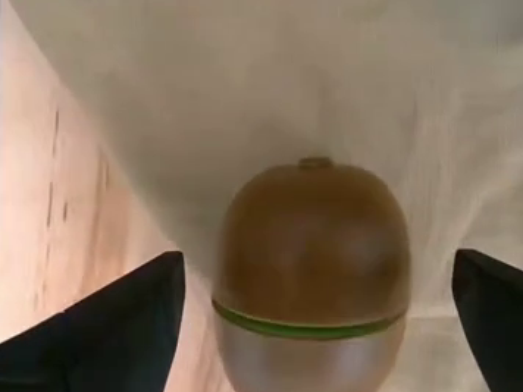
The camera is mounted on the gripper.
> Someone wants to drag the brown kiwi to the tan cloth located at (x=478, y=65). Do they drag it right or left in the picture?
Right
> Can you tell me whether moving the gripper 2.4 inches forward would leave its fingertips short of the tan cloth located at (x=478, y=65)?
No
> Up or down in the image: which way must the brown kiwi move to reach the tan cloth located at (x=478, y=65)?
Up
